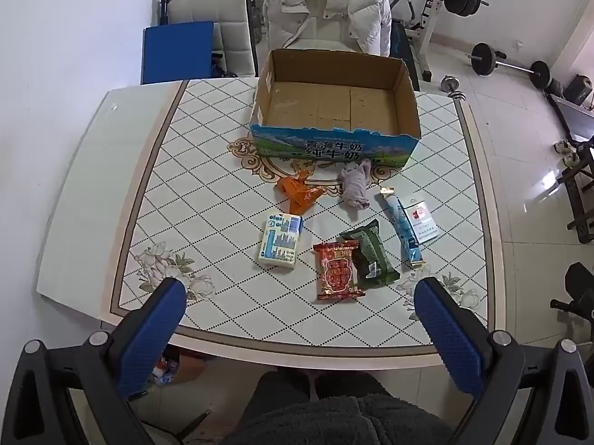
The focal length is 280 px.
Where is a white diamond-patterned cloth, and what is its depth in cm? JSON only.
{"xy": [205, 207], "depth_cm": 55.9}
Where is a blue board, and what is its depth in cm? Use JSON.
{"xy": [178, 50], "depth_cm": 91.4}
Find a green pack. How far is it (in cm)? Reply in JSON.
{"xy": [376, 270], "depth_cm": 45.8}
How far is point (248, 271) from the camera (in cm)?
50.3
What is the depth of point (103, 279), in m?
0.489
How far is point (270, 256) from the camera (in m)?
0.471
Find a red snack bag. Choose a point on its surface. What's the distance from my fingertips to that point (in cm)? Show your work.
Where the fingertips would meet: pixel (298, 269), depth ≈ 13.1 cm
Red snack bag: pixel (338, 274), depth ≈ 47.5 cm
Forward = object depth - fingertip depth = 47.5 - 13.1 = 34.4 cm
Right of the fingertips ≈ 7.1 cm
Down from the fingertips ≈ 10.3 cm
Distance = √(forward² + right² + down²) = √(34.4² + 7.1² + 10.3²) = 36.6 cm
